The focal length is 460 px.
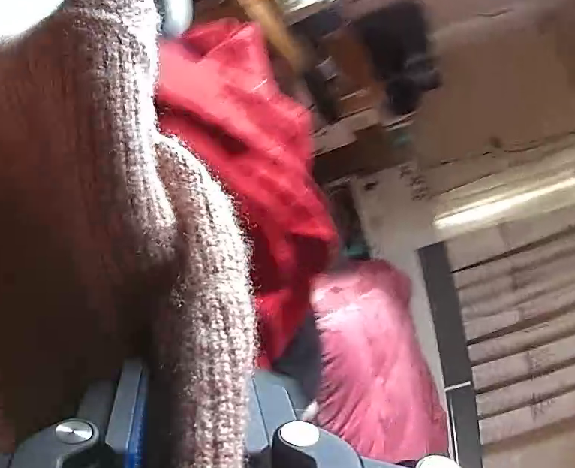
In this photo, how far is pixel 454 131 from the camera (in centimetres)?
277.9

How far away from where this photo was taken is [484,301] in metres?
2.828

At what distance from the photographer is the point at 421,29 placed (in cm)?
222.2

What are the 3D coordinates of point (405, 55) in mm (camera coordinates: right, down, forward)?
(675, -939, 2332)

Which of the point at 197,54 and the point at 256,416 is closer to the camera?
the point at 256,416

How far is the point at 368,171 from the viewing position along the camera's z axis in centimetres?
287.7

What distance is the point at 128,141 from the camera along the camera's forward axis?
96mm

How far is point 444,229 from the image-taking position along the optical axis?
2.871 m

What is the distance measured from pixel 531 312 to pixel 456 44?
173.7 cm

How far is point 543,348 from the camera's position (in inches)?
106.57

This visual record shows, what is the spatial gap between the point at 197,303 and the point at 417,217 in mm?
2932

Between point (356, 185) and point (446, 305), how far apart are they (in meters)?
0.964

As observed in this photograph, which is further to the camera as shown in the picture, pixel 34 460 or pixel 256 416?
pixel 256 416

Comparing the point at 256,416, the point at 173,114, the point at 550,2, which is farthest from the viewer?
the point at 550,2

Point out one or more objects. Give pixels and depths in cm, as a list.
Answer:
- red garment [241, 162]: 42.9 cm

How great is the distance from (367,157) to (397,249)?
2.013 ft

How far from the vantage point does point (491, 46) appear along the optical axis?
8.606 feet

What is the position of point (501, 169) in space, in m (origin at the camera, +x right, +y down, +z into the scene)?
(1.401, -0.392, 2.754)
